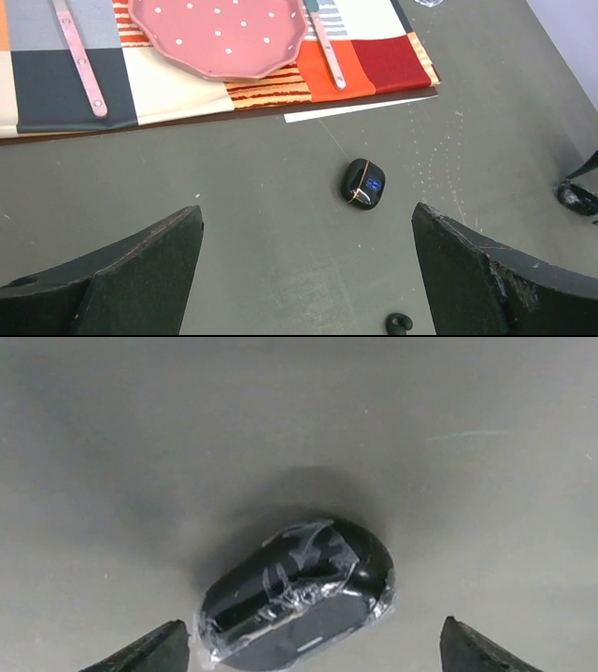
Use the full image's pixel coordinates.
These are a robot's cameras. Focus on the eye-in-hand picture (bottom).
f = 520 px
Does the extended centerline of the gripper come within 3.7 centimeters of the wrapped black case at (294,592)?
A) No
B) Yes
B
